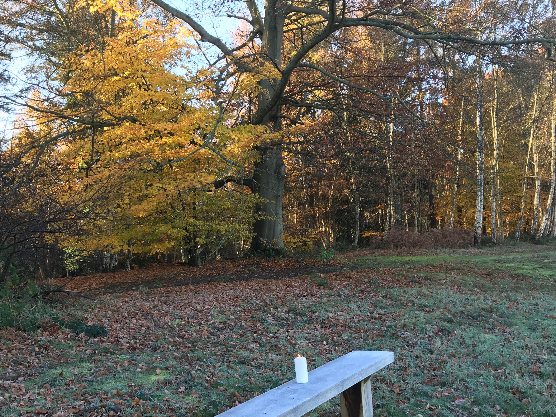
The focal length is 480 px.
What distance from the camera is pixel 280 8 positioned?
42.2 feet

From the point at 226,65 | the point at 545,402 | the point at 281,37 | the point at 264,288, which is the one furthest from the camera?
the point at 281,37

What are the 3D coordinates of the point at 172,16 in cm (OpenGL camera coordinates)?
(-287, 521, -1317)

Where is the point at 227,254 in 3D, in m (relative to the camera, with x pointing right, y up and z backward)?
(-2.56, -2.29, -23.71)

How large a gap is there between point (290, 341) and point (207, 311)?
211cm

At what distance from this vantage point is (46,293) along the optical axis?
7863 mm

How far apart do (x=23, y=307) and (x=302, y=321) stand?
4195 millimetres

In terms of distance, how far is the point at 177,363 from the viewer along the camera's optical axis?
5.51 metres

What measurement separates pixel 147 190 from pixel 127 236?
1.84 metres

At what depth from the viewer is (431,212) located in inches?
1111

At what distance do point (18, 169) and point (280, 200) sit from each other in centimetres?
894

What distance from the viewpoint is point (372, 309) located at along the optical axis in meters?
8.27

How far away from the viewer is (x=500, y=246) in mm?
20213

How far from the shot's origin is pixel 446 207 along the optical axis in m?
27.8

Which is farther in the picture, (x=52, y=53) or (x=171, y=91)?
(x=52, y=53)

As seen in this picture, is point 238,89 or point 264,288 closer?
point 264,288

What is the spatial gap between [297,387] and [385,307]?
18.0ft

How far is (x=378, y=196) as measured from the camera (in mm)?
23118

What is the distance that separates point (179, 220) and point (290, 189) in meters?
11.2

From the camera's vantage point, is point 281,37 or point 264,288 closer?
point 264,288

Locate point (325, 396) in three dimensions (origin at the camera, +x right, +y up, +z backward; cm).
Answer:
(32, -126, -314)

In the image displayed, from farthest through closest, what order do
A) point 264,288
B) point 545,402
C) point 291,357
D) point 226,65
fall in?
point 226,65 → point 264,288 → point 291,357 → point 545,402

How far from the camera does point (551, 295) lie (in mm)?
9150
